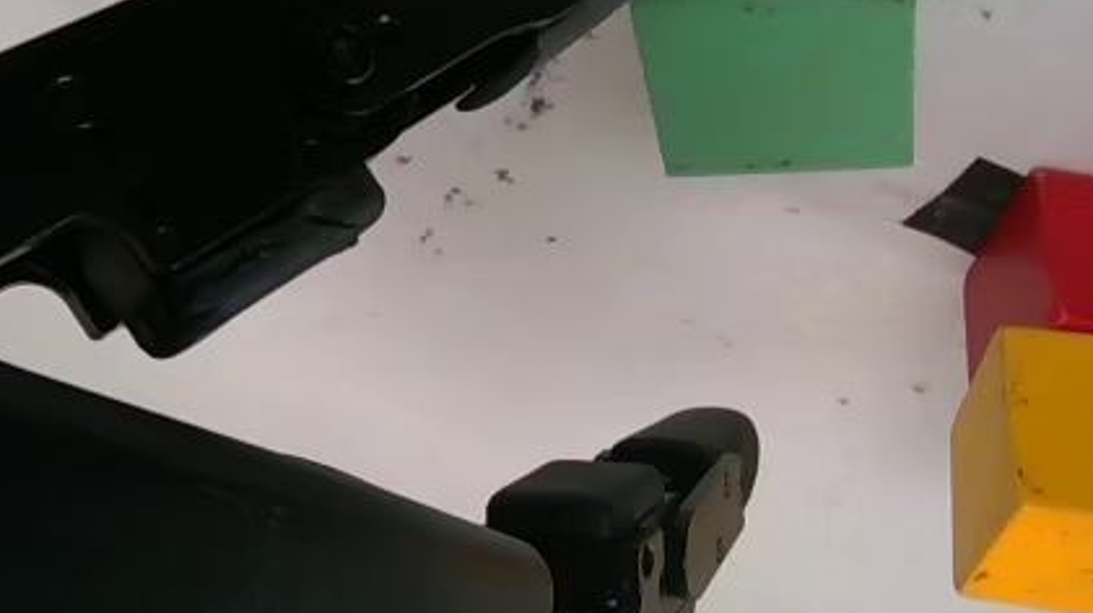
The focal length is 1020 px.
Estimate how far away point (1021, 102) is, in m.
0.23
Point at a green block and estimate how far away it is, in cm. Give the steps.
Position in the image: (772, 27)
Endpoints: (634, 10), (914, 0)
Span in the image = sqrt((914 - 634)^2 + (10 - 0)^2) = 280 px
Actual span ≈ 4.6 cm
Distance = focal length * actual span / span in the image = 1020 * 4.6 / 280 = 16.8 cm
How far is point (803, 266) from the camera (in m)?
0.29
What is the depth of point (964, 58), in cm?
22.9
